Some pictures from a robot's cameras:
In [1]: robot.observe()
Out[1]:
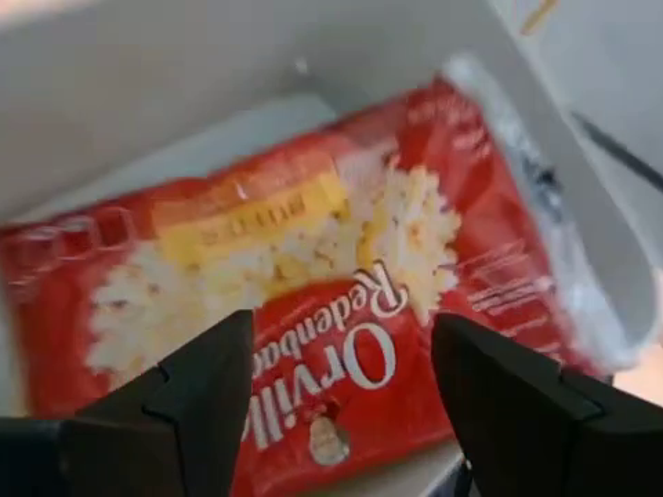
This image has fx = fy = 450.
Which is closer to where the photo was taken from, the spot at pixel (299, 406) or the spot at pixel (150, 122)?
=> the spot at pixel (299, 406)
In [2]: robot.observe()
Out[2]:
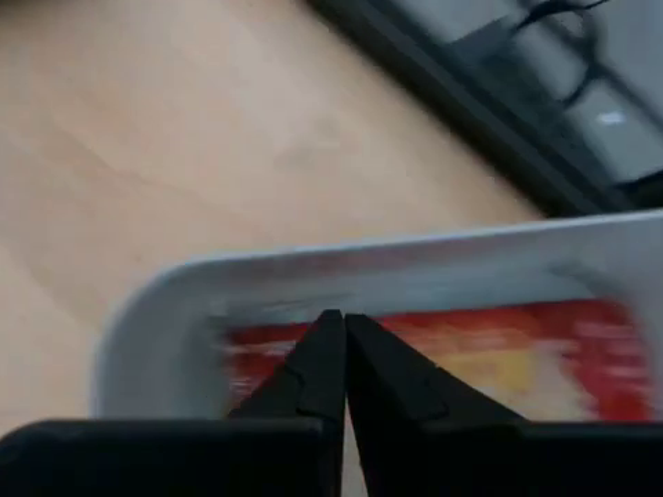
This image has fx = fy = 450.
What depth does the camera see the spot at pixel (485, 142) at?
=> 7.8 inches
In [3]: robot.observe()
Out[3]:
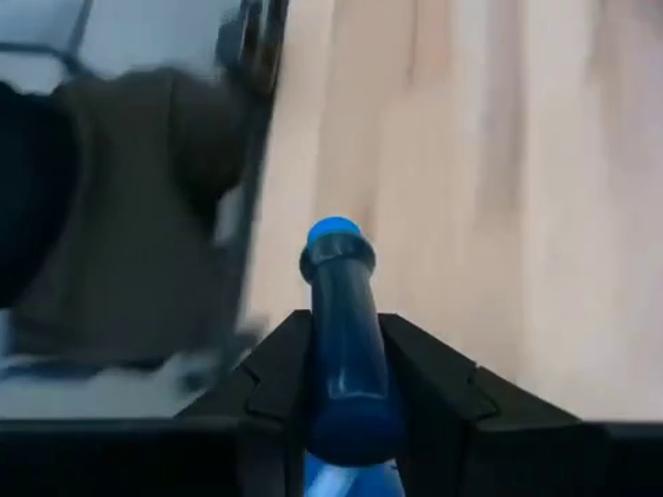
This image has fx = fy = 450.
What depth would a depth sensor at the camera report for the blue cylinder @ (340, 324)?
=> 3.5 inches
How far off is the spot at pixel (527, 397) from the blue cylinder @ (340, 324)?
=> 1.4 inches
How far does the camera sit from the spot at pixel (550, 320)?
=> 9.9 inches
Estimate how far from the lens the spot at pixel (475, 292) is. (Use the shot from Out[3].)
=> 10.6 inches
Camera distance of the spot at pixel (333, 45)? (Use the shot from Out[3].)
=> 14.0 inches
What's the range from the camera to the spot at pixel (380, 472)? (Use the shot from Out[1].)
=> 4.8 inches
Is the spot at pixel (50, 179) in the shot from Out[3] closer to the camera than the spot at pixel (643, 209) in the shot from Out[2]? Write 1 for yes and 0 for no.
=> 0
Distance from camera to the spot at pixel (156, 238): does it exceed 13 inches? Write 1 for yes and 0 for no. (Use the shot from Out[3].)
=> 1
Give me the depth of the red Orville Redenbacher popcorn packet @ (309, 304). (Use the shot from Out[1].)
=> 5.0 inches
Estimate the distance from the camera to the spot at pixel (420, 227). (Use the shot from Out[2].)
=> 7.5 inches
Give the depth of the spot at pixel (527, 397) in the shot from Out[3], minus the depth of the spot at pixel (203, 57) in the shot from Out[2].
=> -4.5 inches
